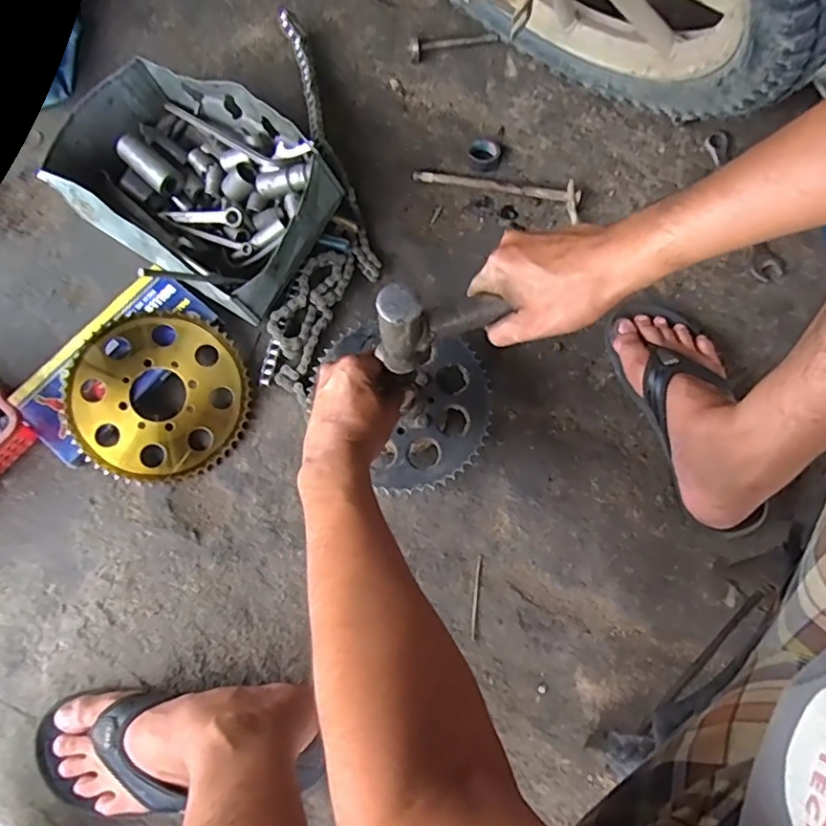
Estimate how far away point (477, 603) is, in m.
0.642
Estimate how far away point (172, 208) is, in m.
0.672
